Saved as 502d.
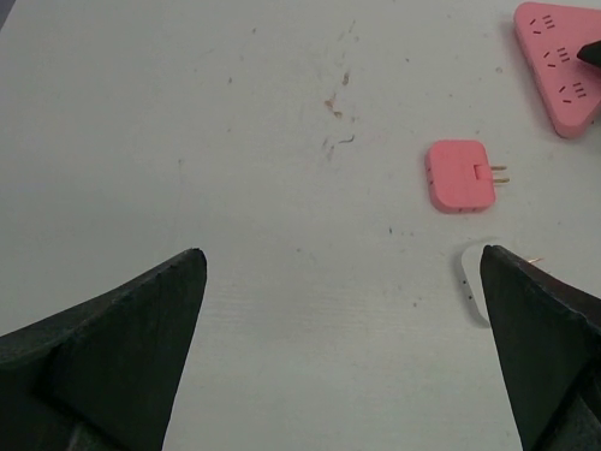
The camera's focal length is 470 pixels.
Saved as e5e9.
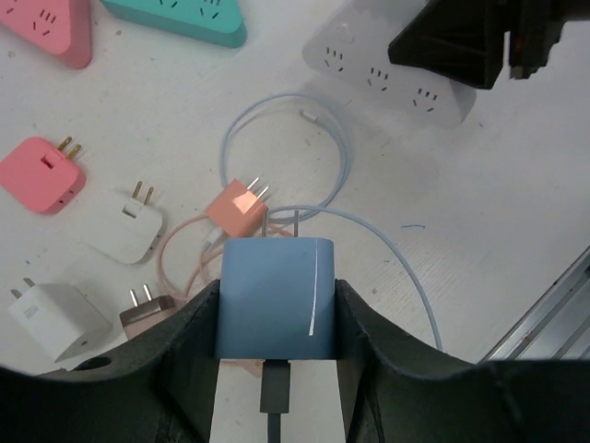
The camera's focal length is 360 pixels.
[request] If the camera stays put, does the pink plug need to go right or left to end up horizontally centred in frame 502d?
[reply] left
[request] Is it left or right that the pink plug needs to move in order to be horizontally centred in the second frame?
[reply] right
